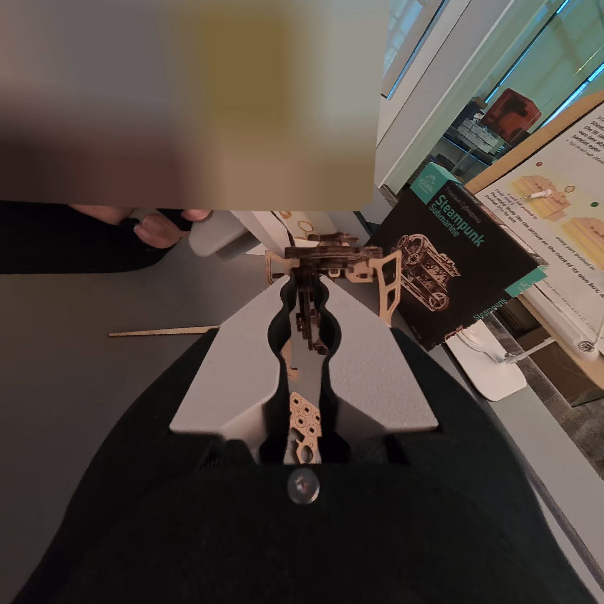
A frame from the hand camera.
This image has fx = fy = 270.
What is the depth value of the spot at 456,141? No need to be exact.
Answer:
316 centimetres.
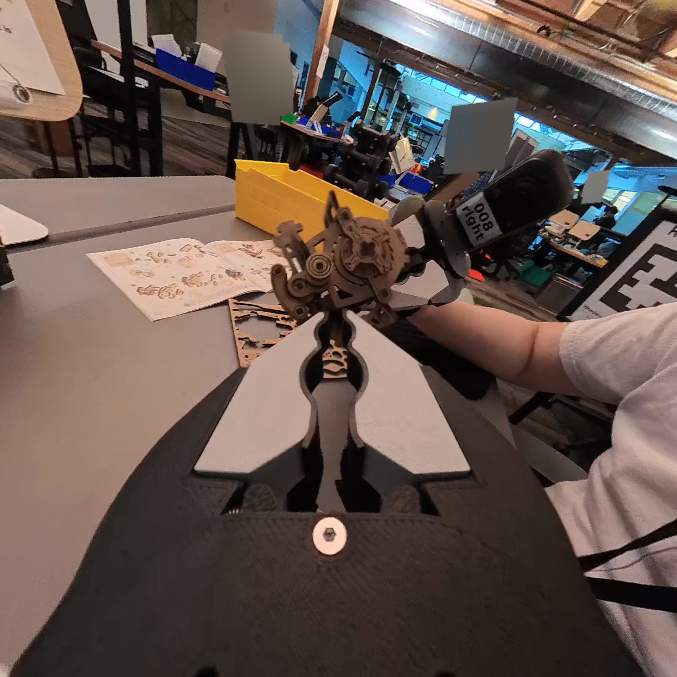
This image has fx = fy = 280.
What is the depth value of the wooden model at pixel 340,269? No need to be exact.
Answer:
14 centimetres.
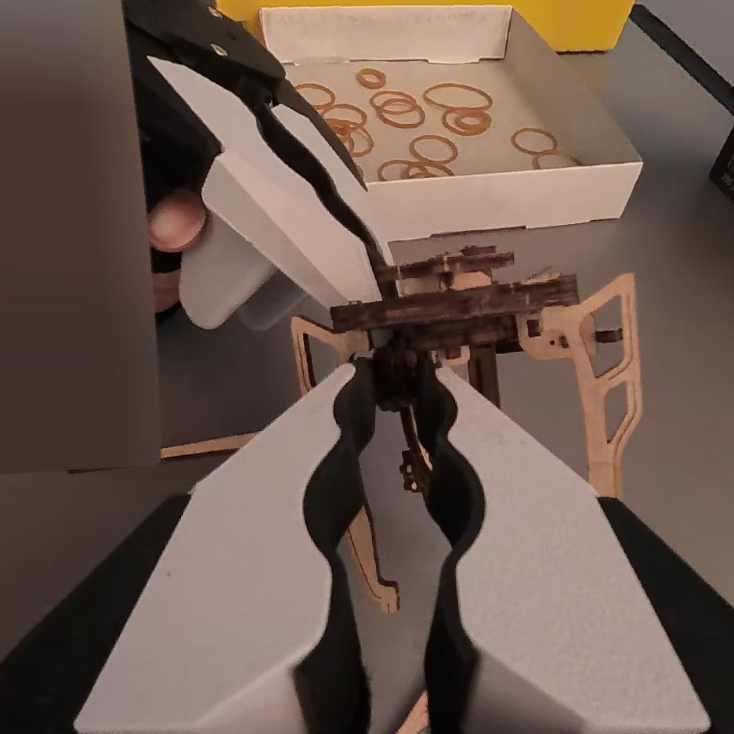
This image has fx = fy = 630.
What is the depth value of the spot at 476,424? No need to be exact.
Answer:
11 centimetres.
